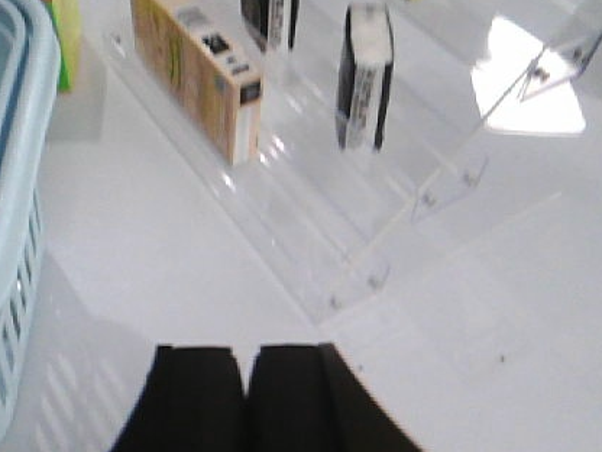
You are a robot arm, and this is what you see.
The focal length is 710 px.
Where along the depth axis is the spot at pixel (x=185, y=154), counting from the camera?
21 in
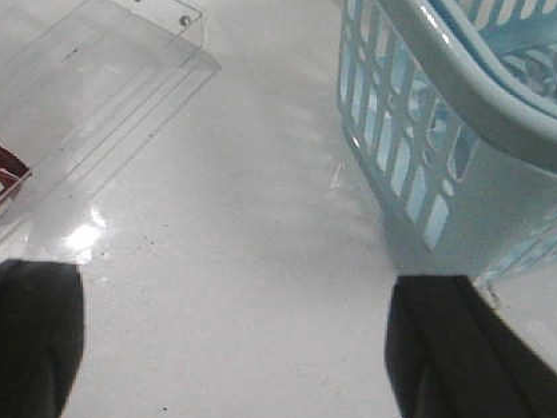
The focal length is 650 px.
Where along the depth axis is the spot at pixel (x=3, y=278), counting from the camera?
4 in
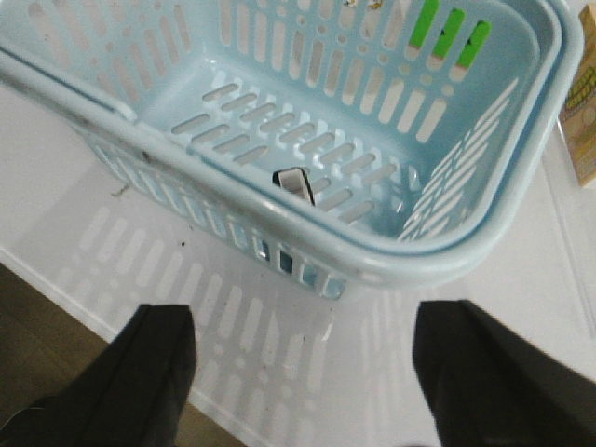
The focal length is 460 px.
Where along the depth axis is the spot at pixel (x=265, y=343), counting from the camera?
14 in
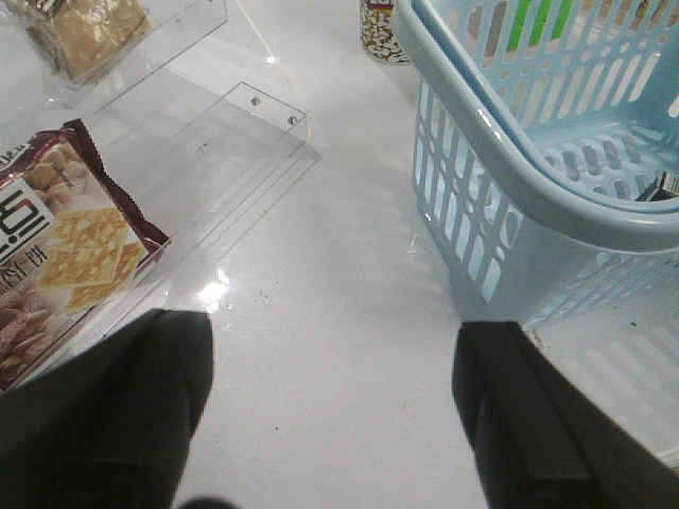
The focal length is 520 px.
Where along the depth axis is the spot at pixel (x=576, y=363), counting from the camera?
15 in
